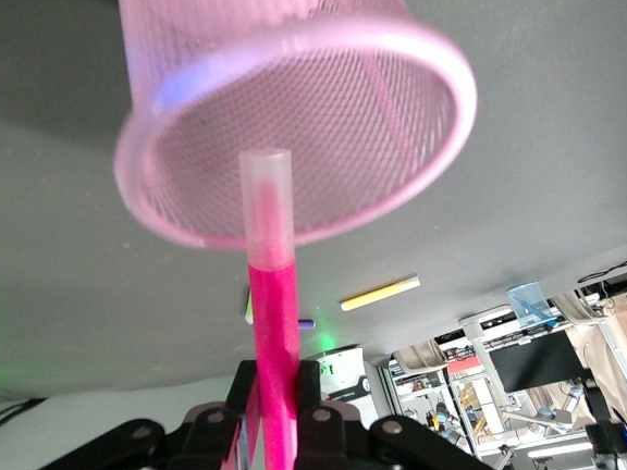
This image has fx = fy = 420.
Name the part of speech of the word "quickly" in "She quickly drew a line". Adverb
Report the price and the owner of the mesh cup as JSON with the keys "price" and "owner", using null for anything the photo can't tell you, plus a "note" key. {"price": null, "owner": null, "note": "The photo doesn't show what the cup cost or who owns it."}
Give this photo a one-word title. Stationery
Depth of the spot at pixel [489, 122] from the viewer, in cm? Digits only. 29.5
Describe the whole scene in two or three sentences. A black gripper holds a bright pink stick-like marker with a translucent end, close to a pink mesh cup on a grey surface. A yellow marker lies nearby, and other colored sticks are partly hidden behind the pink one. A cluttered work area with a dark screen and various equipment is visible in the background at the right.
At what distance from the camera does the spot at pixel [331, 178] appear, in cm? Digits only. 16.3
